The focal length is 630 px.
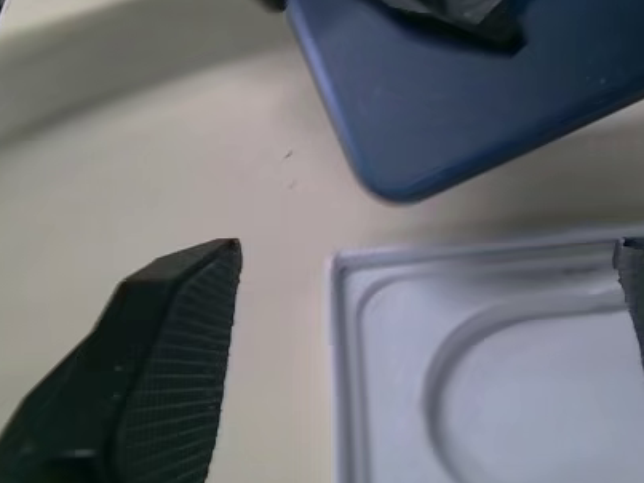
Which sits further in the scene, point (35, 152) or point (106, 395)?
point (35, 152)

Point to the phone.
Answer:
[592, 8]

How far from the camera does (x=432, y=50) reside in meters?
0.143

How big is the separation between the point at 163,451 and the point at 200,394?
0.49 inches

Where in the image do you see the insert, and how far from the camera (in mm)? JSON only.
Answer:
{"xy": [542, 426], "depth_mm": 168}

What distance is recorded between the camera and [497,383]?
0.579ft

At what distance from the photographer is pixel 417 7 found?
0.462ft

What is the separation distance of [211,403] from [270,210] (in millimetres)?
143

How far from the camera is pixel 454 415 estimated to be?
0.173m

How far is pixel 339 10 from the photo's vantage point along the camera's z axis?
0.497ft

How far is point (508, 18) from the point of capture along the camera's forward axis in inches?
5.35

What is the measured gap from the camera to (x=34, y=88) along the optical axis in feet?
0.958

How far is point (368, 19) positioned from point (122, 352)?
10.8 cm

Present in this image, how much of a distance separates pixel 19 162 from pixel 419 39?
194 mm

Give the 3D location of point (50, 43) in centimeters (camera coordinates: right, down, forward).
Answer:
(-12.9, -9.4, 30.6)

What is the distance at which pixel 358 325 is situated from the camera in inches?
7.59

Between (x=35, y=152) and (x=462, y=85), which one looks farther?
(x=35, y=152)

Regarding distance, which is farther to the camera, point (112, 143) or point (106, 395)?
point (112, 143)

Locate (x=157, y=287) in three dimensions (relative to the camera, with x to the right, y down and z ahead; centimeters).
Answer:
(-1.9, 0.5, 7.7)
